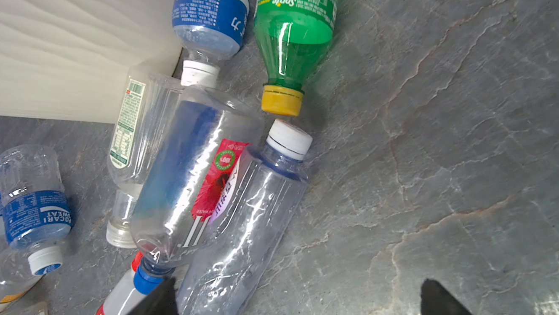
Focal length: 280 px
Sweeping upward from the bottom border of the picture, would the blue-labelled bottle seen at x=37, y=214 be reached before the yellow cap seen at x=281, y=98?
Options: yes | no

yes

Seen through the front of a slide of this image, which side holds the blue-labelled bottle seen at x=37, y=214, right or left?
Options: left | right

left

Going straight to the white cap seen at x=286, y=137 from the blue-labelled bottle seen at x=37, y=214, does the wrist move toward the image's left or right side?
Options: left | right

right

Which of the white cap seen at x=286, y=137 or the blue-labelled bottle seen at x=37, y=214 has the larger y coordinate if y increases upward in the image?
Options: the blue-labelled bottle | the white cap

the white cap

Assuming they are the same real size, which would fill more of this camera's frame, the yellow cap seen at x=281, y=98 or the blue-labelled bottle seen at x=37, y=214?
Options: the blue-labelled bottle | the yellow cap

the yellow cap

